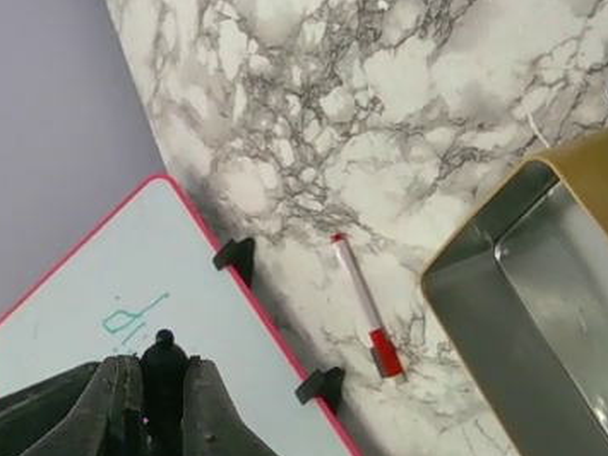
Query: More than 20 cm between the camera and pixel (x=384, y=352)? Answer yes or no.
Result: yes
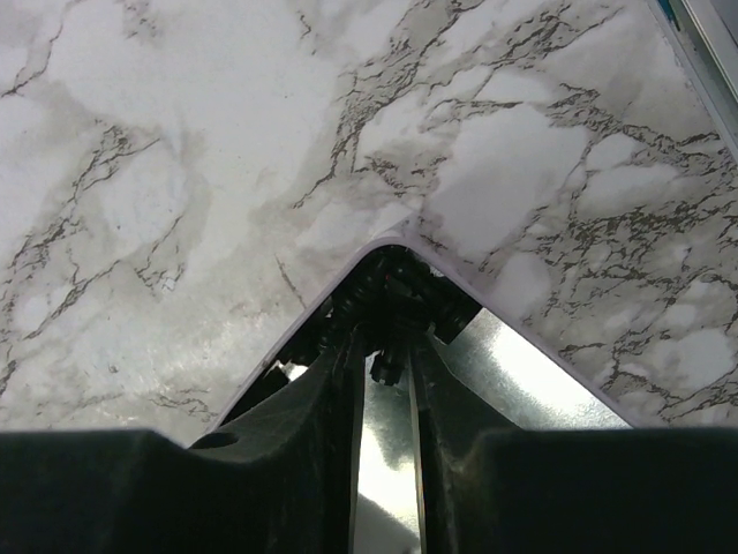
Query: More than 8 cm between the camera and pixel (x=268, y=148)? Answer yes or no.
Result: yes
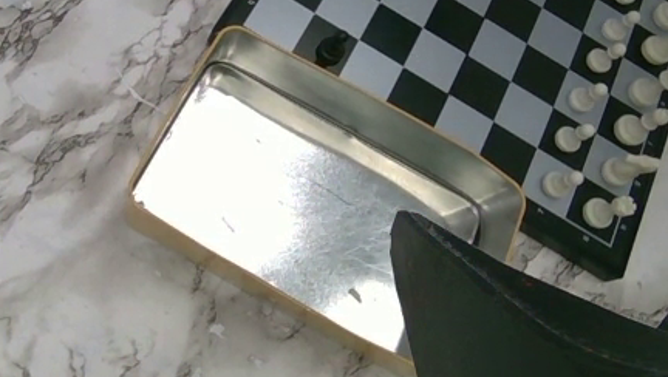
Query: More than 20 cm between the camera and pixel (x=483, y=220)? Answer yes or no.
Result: yes
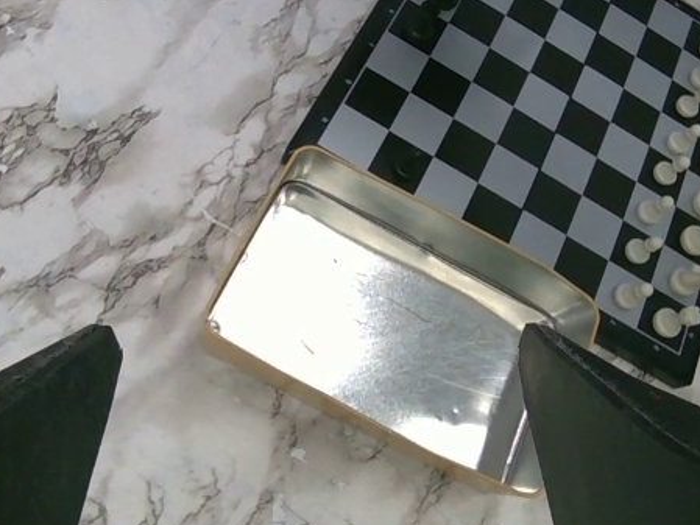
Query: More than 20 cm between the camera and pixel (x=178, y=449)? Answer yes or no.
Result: yes
